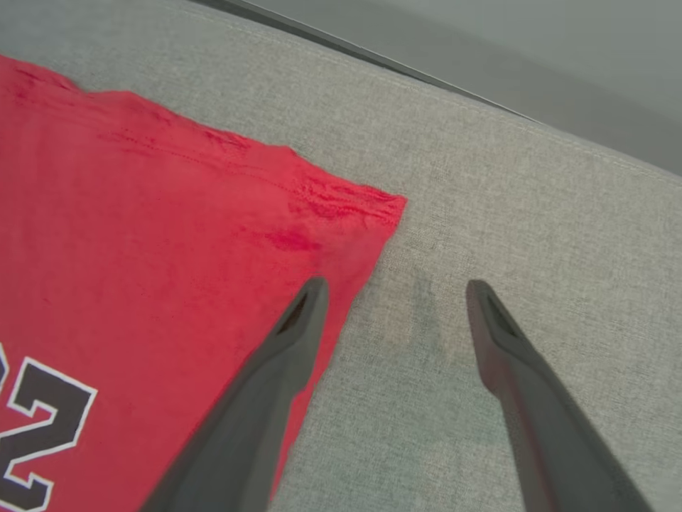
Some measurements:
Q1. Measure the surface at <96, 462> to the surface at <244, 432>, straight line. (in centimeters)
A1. 17.1 centimeters.

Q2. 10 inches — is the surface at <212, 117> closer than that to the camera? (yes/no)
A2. Yes.

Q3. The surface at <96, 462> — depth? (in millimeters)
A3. 181 millimeters.

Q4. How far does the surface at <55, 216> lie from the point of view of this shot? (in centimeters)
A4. 19.6 centimeters.

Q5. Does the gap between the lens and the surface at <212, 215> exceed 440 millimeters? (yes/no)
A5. No.

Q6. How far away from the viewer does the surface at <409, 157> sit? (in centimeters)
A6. 19.9 centimeters.

